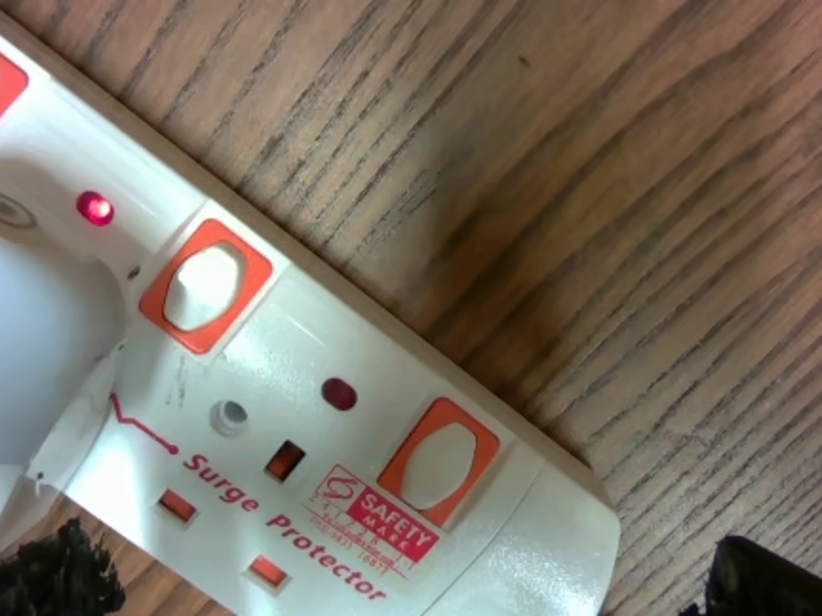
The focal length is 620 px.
Left/right direction to push the orange-rimmed switch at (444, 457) to the small red light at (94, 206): left.
Which way the white power strip moves to reach the small red light, left or right in the image: left.
The answer for where the white power strip is vertically in the image relative to the small red light is down.
the on-screen vertical direction for getting the orange-rimmed switch to the small red light is up
